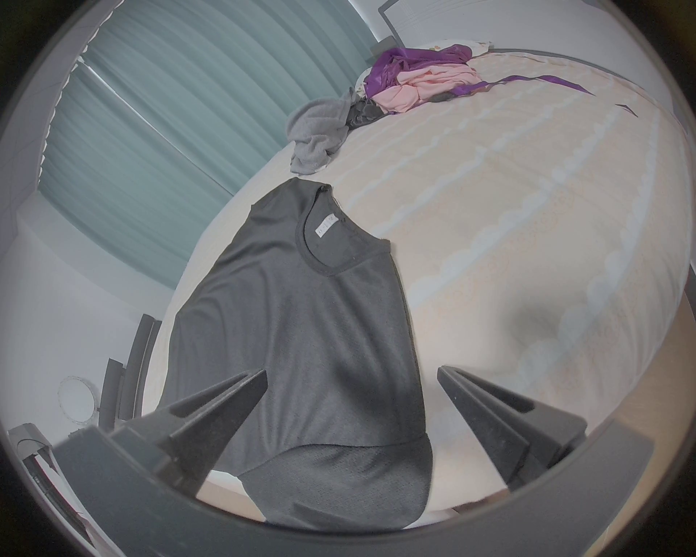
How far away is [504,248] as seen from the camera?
0.10m

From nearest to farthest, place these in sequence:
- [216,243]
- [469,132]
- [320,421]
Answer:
1. [320,421]
2. [469,132]
3. [216,243]

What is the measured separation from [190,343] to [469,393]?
46.6 centimetres

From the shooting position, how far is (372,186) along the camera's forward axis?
21.8 centimetres

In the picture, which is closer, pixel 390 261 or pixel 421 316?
pixel 421 316

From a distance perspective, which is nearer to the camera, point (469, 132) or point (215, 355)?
point (469, 132)

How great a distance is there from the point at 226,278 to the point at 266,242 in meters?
0.13

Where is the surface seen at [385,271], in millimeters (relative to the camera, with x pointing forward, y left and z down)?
(144, -29, -5)

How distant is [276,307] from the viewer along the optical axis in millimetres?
197

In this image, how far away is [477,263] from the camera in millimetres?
109

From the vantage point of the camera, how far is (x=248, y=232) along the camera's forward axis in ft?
1.19

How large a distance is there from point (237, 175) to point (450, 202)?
1.73 meters

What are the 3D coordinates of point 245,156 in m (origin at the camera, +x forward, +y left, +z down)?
(1.218, 0.817, -0.971)

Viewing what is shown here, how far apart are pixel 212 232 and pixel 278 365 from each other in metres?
1.01

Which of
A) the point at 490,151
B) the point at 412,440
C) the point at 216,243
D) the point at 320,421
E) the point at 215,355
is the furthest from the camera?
the point at 216,243

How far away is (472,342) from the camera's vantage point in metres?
0.09

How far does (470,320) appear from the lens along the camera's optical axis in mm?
96

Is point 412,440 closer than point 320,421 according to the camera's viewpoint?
Yes

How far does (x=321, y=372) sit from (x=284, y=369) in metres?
0.04

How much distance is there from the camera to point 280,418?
0.12 metres

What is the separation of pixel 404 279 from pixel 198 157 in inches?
72.47

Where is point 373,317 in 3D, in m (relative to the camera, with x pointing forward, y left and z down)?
(0.131, -0.018, 0.027)

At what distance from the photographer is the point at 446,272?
119mm
